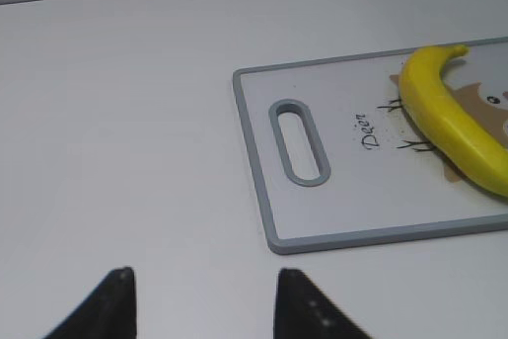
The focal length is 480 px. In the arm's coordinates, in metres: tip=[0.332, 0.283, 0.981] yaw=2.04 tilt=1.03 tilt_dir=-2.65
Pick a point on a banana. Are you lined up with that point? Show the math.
Banana: pixel (431, 106)
Where the gripper would land, going straight down: below the image
Error right in the image: about 0.195 m
Error up in the image: about 0.265 m
Image right, in the arm's axes = (cos(yaw), sin(yaw)) = (cos(2.04), sin(2.04)) = (-0.452, 0.892)
Image up, in the arm's axes = (-sin(yaw), cos(yaw)) = (-0.892, -0.452)
Move = error right * image right + error up * image up = 0.195 * (-0.452, 0.892) + 0.265 * (-0.892, -0.452) = (-0.325, 0.054) m
New position = tip + move = (0.332, 0.283) + (-0.325, 0.054) = (0.007, 0.337) m
Distance to move = sqrt((-0.325)^2 + 0.054^2) = 0.329 m
Lined up (within 0.02 m)? 0.329 >= 0.02, so no
